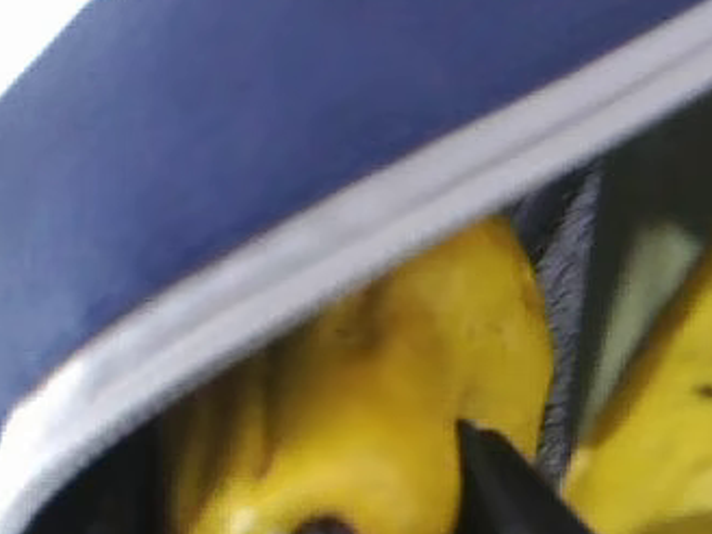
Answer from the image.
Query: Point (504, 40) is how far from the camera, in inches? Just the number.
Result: 3.6
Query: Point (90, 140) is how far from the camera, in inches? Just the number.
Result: 4.0
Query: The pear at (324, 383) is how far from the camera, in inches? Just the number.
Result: 4.0
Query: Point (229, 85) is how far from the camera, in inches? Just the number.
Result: 3.8
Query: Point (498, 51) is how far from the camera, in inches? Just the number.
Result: 3.6
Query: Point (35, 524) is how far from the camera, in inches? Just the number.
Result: 3.6
